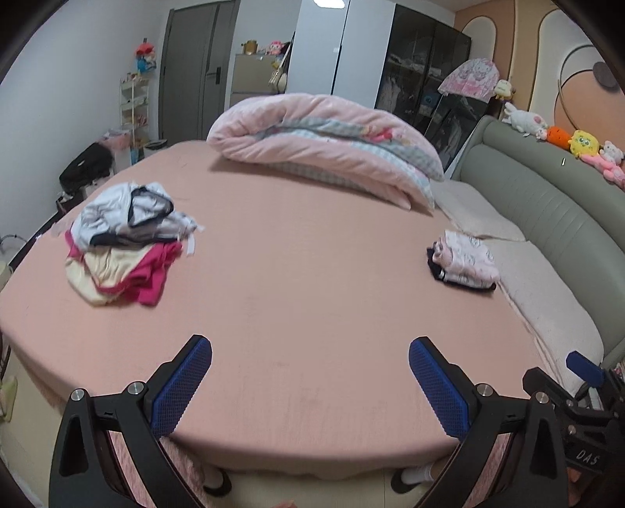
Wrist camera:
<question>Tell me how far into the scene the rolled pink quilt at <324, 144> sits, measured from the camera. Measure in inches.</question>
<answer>~30.6 inches</answer>
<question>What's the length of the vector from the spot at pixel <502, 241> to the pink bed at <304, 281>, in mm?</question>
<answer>~830 millimetres</answer>
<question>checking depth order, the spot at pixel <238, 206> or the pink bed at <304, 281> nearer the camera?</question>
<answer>the pink bed at <304, 281></answer>
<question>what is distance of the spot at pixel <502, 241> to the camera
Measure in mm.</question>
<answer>~730 millimetres</answer>
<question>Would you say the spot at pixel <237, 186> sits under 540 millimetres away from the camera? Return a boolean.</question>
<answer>false</answer>
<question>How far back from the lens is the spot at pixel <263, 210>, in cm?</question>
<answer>~67.3 centimetres</answer>
